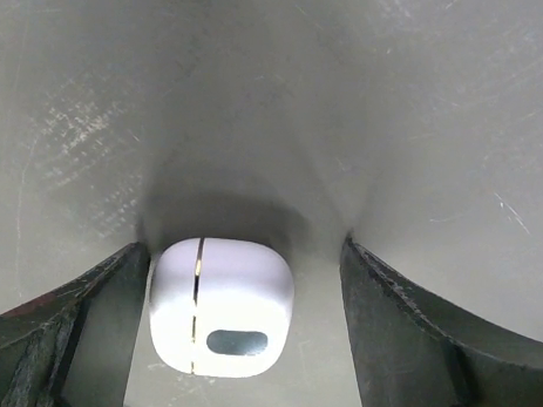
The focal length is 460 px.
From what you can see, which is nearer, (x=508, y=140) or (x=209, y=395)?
(x=508, y=140)

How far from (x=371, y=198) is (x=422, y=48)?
0.150 ft

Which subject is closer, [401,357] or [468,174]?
[401,357]

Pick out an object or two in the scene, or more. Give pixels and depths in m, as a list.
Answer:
- case (221,306): 0.133 m

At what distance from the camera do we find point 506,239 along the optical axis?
0.490ft

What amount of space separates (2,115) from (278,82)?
76 mm

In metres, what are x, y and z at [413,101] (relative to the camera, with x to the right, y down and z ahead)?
(0.037, -0.027, 0.121)

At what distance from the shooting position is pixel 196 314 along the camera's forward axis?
13.4 cm

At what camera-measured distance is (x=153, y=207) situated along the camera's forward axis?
0.461 feet

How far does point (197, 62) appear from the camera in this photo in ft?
0.37

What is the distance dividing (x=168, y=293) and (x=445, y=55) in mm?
99

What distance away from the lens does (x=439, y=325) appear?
85mm

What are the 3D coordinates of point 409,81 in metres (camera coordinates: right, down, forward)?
(0.035, -0.031, 0.118)

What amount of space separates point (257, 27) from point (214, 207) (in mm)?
55

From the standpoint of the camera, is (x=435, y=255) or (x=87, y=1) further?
(x=435, y=255)

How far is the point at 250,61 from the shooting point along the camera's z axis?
0.11 metres

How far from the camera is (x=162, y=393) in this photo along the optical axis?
20.0 cm

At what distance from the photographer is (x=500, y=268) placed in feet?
0.51
